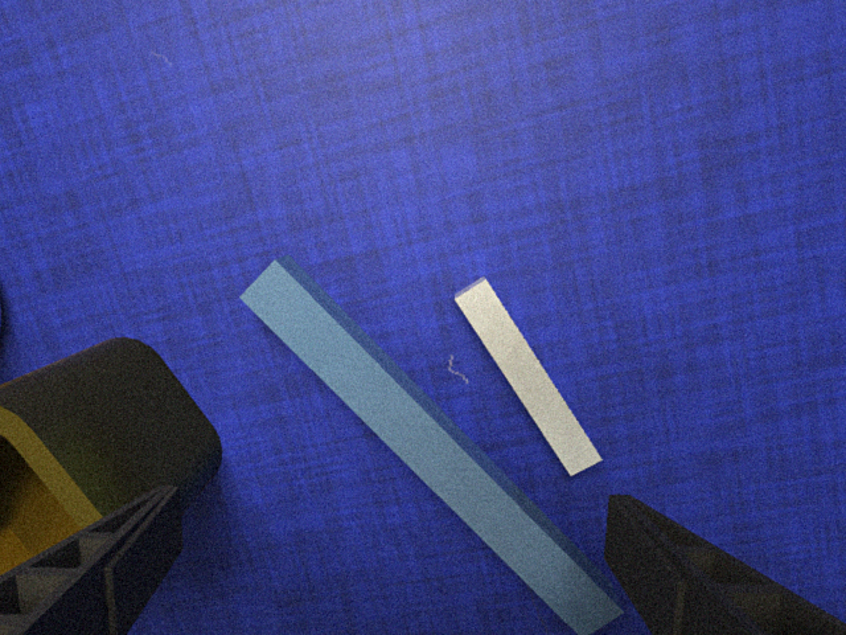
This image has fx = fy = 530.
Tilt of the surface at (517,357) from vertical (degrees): 90
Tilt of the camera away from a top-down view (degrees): 13
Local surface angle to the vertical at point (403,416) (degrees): 90
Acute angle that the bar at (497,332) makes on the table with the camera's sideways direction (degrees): 57
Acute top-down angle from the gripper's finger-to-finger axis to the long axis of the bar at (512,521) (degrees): 45
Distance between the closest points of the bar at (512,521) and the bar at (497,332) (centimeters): 1.6
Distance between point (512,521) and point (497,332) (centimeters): 5.7
